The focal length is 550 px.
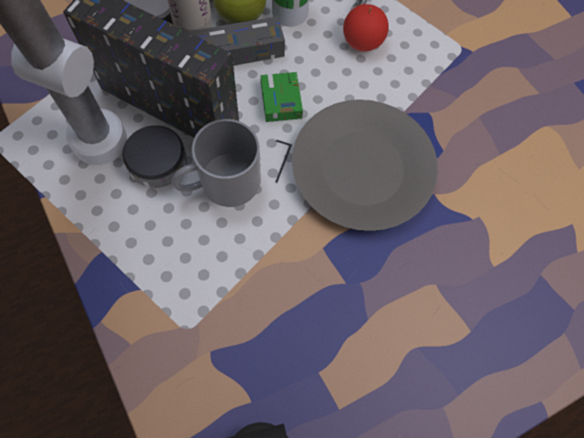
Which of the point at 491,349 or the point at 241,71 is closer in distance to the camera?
the point at 491,349

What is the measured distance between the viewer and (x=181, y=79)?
66.6 cm

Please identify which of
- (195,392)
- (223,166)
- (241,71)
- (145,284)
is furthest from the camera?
(241,71)

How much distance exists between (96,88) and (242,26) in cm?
24.0

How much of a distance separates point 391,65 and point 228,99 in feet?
0.96

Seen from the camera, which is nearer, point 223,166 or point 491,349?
point 491,349

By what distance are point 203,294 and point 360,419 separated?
0.25 meters

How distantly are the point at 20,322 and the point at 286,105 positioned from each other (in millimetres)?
1249

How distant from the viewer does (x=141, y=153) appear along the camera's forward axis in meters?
0.75

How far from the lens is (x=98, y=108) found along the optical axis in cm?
71.3

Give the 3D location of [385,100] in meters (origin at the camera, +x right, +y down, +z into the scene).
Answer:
(0.144, -0.182, 0.838)

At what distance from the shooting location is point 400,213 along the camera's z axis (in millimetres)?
752

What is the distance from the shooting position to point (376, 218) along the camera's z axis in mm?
750

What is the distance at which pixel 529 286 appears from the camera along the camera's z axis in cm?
73.8

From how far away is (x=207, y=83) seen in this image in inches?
25.25

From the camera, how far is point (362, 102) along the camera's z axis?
809 millimetres

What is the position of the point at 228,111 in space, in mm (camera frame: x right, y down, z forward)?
(-86, -146, 743)
